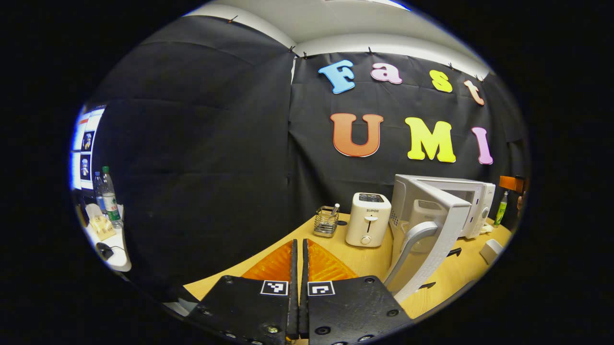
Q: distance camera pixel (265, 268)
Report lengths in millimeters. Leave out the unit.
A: 89
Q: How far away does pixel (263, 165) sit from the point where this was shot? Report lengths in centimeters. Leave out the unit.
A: 81.9
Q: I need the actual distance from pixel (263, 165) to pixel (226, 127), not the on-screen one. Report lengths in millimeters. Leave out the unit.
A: 310
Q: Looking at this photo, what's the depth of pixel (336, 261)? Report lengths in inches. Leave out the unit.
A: 3.8
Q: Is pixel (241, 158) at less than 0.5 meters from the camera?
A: no
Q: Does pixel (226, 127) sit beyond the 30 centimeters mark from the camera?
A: yes
